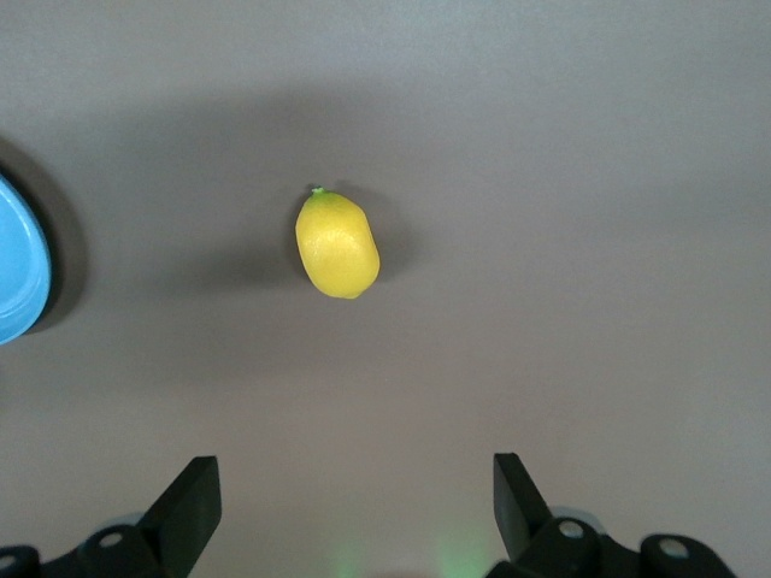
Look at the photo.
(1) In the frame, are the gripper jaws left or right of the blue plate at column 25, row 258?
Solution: right
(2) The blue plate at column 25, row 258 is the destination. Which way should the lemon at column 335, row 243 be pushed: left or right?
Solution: left
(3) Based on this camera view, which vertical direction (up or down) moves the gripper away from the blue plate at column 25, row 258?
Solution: down
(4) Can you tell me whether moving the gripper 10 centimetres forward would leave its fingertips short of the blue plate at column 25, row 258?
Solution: yes
